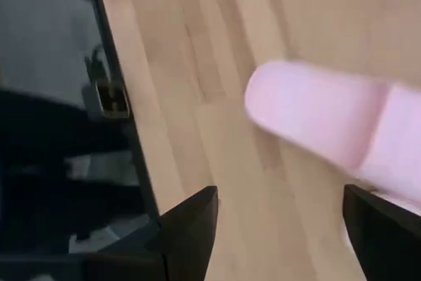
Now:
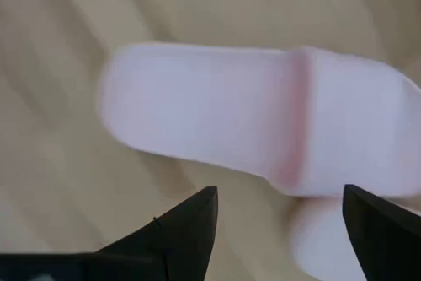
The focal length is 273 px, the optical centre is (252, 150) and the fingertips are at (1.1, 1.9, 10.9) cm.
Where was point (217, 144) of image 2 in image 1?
[308, 135]
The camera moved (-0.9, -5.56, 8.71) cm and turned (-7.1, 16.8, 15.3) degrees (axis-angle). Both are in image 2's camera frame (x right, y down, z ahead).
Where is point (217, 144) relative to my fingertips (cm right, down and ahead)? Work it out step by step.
In image 1: (308, 135)
Lens distortion: small
Corrected for the turn = (308, 135) rotated by (7.1, -16.8, -15.3) degrees = (218, 98)
Shift in y = 98 − 144 = -46 px
Pixels from centre = 98 − 150 = -52 px
Depth = (focal length × move down − pixels from centre × move ahead) / shift = (273 × (-5.56) − (-52) × 8.71) / (-46) = (-1517.88 − (-452.92)) / (-46) = -1064.96 / (-46) = 23.2 cm
Right of the camera = (x − centre x) × depth / focal length = (217 − 252) × 23.2 / 273 = -3.0 cm
Down from the camera = (y − centre y) × depth / focal length = (144 − 150) × 23.2 / 273 = -0.5 cm
Offset = (right, down, depth) − fingertips = (-3.0, -0.5, 23.2) − (1.1, 1.9, 10.9) = (-4.1, -2.4, 12.3) cm
Would closing now pinch that exact spot? no
